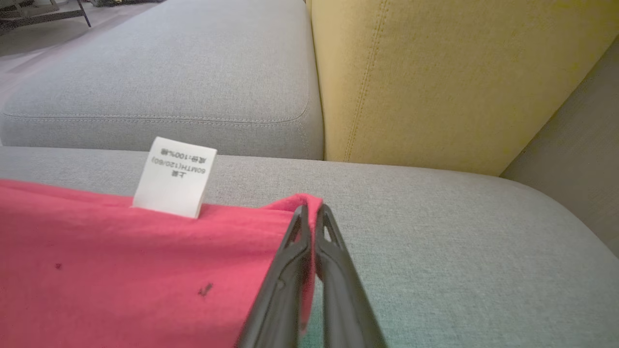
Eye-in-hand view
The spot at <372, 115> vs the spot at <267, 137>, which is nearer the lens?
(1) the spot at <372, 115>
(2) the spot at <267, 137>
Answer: 1
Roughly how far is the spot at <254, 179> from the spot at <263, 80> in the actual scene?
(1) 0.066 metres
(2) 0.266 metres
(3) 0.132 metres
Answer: 2
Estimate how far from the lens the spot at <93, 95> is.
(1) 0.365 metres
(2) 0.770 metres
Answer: 1
